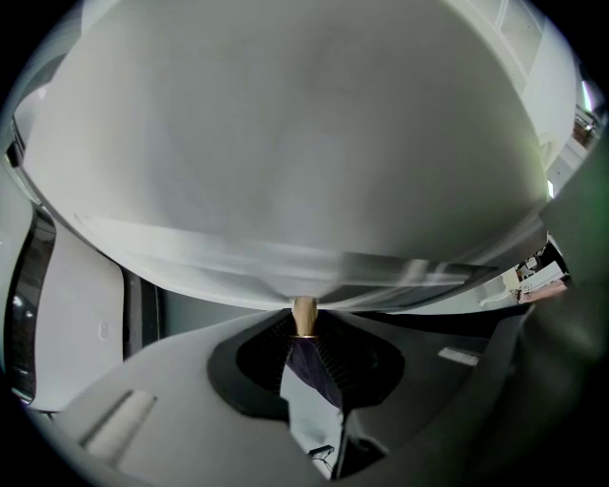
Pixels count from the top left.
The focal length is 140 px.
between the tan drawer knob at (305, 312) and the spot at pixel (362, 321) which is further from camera the tan drawer knob at (305, 312)
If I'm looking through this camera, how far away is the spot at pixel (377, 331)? about 5.9 cm
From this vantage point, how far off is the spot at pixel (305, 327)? about 9.1 cm
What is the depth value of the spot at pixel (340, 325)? about 7.2 cm
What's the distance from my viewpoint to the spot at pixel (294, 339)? about 9.2 cm
